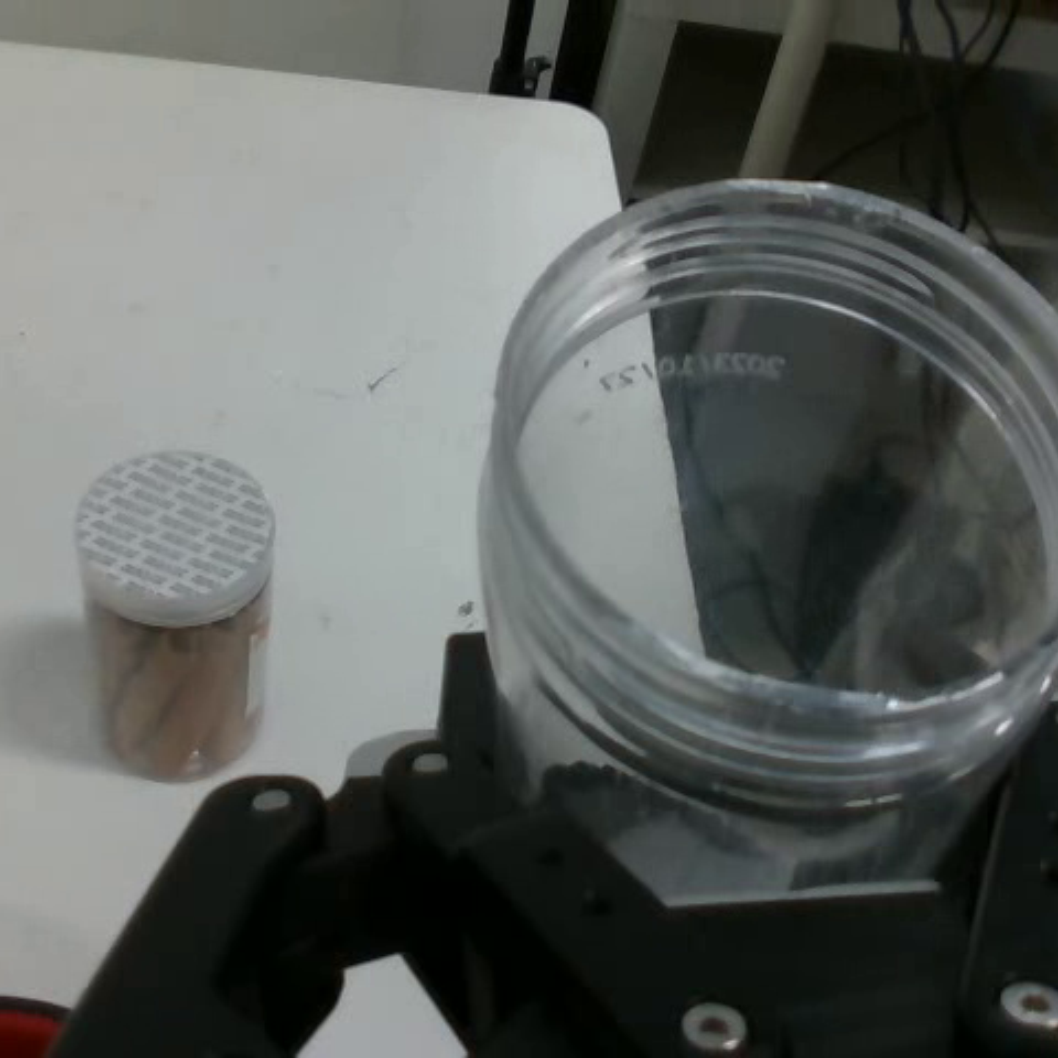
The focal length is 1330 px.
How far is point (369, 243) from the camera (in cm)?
72.9
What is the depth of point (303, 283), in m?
0.699
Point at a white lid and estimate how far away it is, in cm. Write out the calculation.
Position in the image: (175, 527)
Endpoints: (76, 540), (272, 540)
Apparent span = 272 - 76 = 196 px
Physical span ~ 6.1 cm
Distance from the camera = focal length * physical span / apparent span = 1330 * 6.1 / 196 = 41.4 cm
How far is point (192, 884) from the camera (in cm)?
12.2
